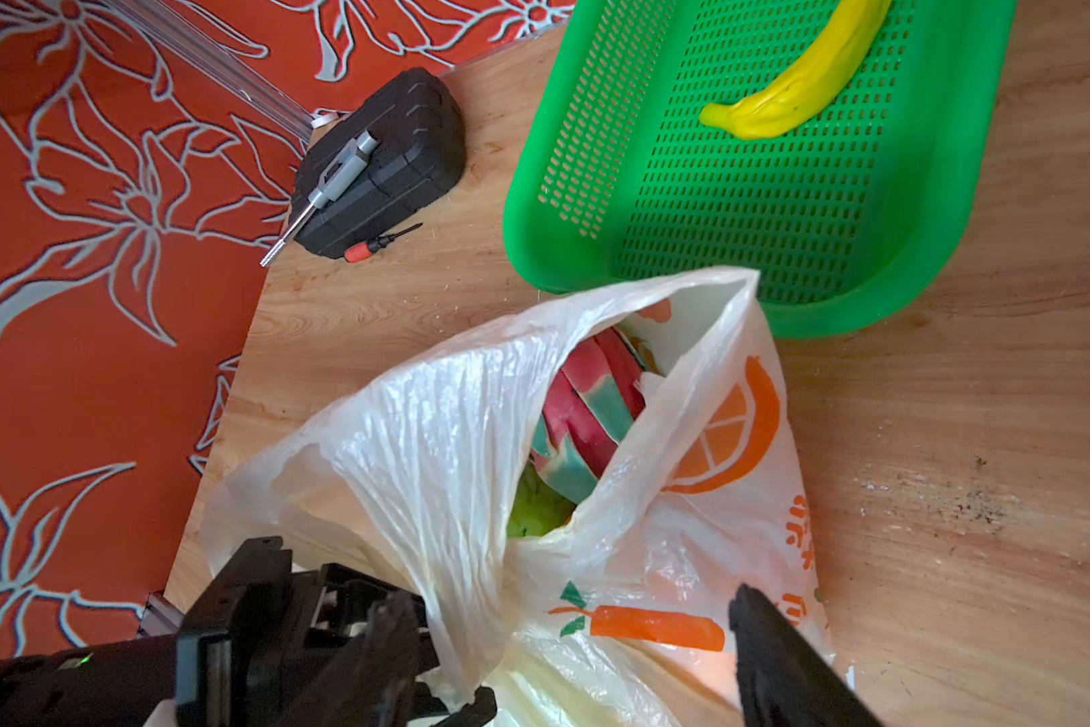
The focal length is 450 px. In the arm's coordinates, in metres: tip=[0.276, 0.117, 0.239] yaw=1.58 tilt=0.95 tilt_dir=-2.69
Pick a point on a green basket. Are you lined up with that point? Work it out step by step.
Green basket: pixel (529, 201)
Going straight down, the gripper lands at: (708, 577)
Error right in the image ≈ -0.112 m
Error up in the image ≈ 0.229 m
Image right, in the arm's axes = (cos(yaw), sin(yaw)) = (cos(1.58), sin(1.58)) = (-0.009, 1.000)
Image up, in the arm's axes = (-sin(yaw), cos(yaw)) = (-1.000, -0.009)
Move = error right · image right + error up · image up = -0.112 · (-0.009, 1.000) + 0.229 · (-1.000, -0.009) = (-0.228, -0.114) m
Target = tip + move = (0.276, 0.117) + (-0.228, -0.114) = (0.048, 0.003) m
Distance to move = √((-0.228)² + (-0.114)²) = 0.255 m
Lined up (within 0.02 m)? 0.255 ≥ 0.02, so no
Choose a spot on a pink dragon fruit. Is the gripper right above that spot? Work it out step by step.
Pink dragon fruit: pixel (592, 412)
Going straight down, the gripper lands at: (708, 577)
Error right in the image ≈ -0.051 m
Error up in the image ≈ 0.068 m
Image right, in the arm's axes = (cos(yaw), sin(yaw)) = (cos(1.58), sin(1.58)) = (-0.009, 1.000)
Image up, in the arm's axes = (-sin(yaw), cos(yaw)) = (-1.000, -0.009)
Move = error right · image right + error up · image up = -0.051 · (-0.009, 1.000) + 0.068 · (-1.000, -0.009) = (-0.068, -0.052) m
Target = tip + move = (0.276, 0.117) + (-0.068, -0.052) = (0.208, 0.065) m
Distance to move = √((-0.068)² + (-0.052)²) = 0.086 m
Lined up (within 0.02 m)? 0.086 ≥ 0.02, so no
